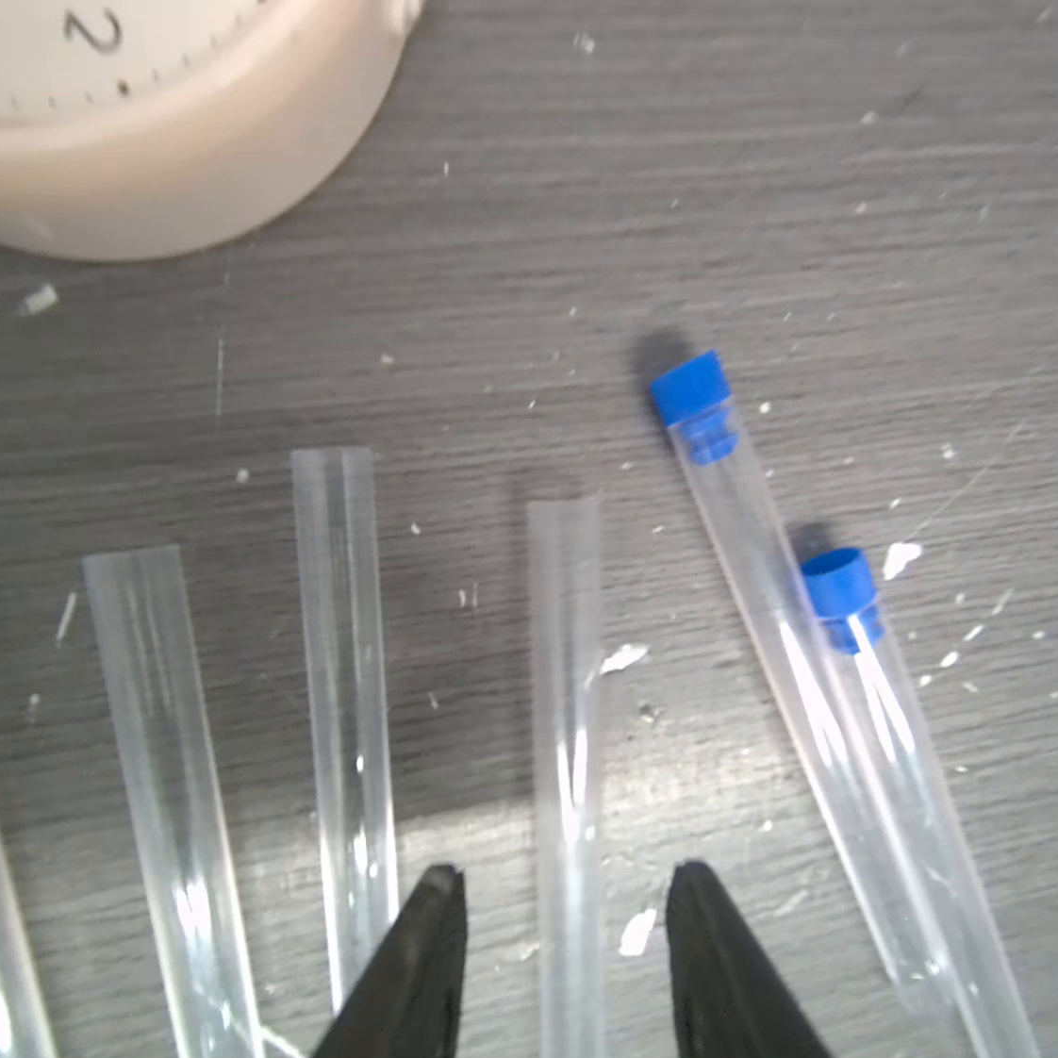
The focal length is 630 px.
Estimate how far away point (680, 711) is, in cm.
15.0
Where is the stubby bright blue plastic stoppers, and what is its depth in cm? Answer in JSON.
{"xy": [690, 388], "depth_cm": 13.5}
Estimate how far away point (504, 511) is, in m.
0.140
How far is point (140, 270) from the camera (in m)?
0.125
